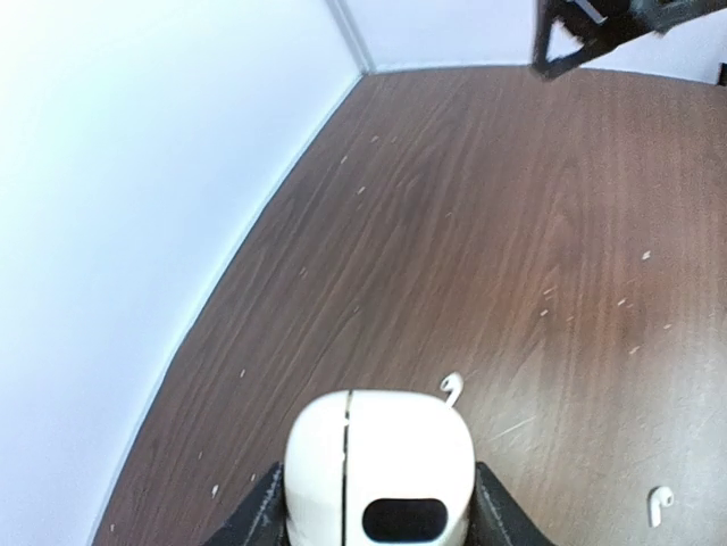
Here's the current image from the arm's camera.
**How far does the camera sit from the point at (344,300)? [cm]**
41.9

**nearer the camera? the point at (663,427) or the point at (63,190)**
point at (663,427)

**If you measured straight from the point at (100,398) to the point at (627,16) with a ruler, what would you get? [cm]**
66.9

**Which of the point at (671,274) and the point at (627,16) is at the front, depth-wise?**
point at (627,16)

